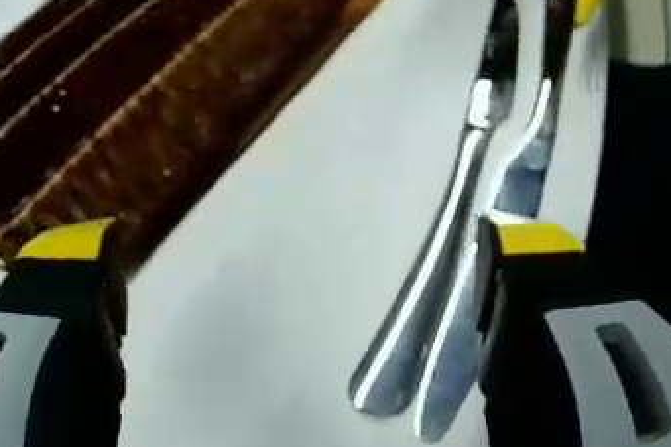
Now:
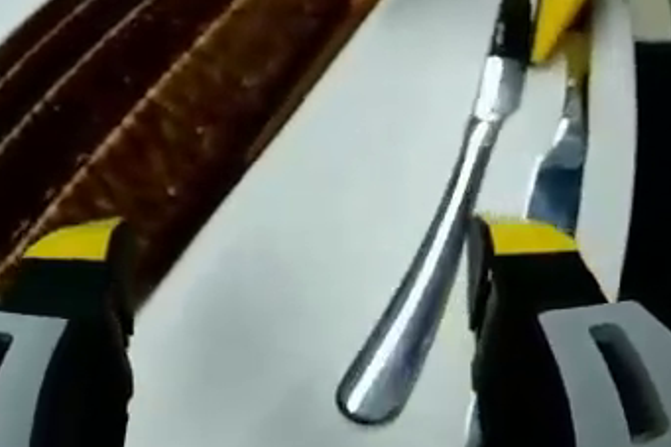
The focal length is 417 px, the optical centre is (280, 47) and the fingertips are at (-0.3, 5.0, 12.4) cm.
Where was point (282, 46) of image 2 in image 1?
[278, 47]
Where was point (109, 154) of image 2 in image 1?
[113, 131]
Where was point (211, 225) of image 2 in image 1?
[202, 206]
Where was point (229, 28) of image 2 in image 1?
[230, 26]
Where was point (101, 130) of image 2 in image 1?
[106, 111]
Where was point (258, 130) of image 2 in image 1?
[249, 124]
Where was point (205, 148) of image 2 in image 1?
[201, 136]
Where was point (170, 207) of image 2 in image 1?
[164, 188]
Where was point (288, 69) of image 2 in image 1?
[281, 69]
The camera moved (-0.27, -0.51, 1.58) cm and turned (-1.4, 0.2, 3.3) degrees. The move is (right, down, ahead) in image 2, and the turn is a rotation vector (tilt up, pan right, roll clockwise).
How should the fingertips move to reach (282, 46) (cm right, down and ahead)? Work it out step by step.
In image 1: (278, 47)
Lens distortion: small
Corrected for the turn = (278, 47) rotated by (1.4, -0.2, -3.3) degrees = (276, 37)
Shift in y = 37 - 46 = -9 px, too small to triangulate
Depth by eye ~ 19.8 cm
Right of the camera = (x - centre x) * depth / focal length = (282 - 280) * 19.8 / 417 = 0.1 cm
Down from the camera = (y - centre y) * depth / focal length = (46 - 47) * 19.8 / 417 = 0.0 cm
Offset = (right, down, depth) - fingertips = (0.1, 0.0, 19.8) - (-0.3, 5.0, 12.4) = (0.4, -5.0, 7.4) cm
Is that point where the fingertips would close? no
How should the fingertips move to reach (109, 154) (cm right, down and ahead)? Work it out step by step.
In image 1: (113, 131)
Lens distortion: too large to triangulate
Depth by eye ~ 13.2 cm
Right of the camera ~ -5.9 cm
Down from the camera ~ 3.7 cm
Offset = (right, down, depth) - fingertips = (-5.9, 3.7, 13.2) - (-0.3, 5.0, 12.4) = (-5.6, -1.3, 0.8) cm
Is that point where the fingertips would close? no
